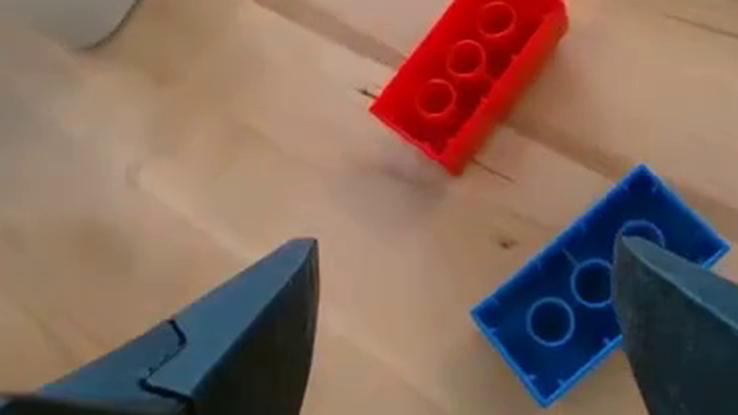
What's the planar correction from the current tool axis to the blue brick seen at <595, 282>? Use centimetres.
Shift it 4.0 cm right and 4.1 cm down.
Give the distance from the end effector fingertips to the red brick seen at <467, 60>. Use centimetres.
About 11.1 cm from the red brick seen at <467, 60>.
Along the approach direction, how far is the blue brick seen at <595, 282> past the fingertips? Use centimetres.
Approximately 5.9 cm.
